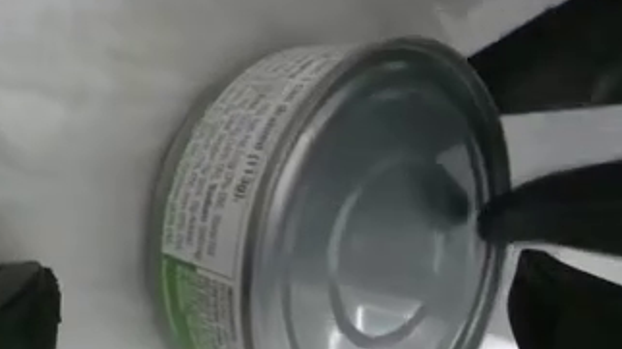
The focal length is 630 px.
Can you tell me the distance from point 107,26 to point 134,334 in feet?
0.21

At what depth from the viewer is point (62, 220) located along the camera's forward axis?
0.365 ft

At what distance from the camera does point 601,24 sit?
0.561 feet

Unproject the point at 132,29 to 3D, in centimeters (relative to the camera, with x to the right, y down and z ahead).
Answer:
(-3.5, -2.8, 11.7)

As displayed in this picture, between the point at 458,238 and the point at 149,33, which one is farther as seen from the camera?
the point at 458,238

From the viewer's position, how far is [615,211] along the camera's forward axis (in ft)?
0.45

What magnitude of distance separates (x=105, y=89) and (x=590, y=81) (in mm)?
136

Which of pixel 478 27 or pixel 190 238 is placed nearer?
pixel 190 238

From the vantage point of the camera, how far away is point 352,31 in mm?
164

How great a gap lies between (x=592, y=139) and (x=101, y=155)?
0.23 m

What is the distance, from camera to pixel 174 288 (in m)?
0.12

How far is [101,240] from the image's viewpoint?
0.386 ft

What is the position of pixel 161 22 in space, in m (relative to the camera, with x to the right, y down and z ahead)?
(-0.030, -0.030, 0.122)

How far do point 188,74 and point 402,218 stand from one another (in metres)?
0.05

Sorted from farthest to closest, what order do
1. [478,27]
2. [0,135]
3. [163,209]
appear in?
[478,27] > [163,209] > [0,135]

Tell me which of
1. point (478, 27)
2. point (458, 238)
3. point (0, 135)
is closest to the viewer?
point (0, 135)

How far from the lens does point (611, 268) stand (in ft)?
1.05

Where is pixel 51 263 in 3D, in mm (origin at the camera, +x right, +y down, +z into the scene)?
(-48, 17, 111)

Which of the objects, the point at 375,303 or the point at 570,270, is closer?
the point at 570,270

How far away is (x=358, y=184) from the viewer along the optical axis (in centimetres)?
12.2

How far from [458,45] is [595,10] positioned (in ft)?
0.14

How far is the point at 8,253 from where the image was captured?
0.343 feet

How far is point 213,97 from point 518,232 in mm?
73
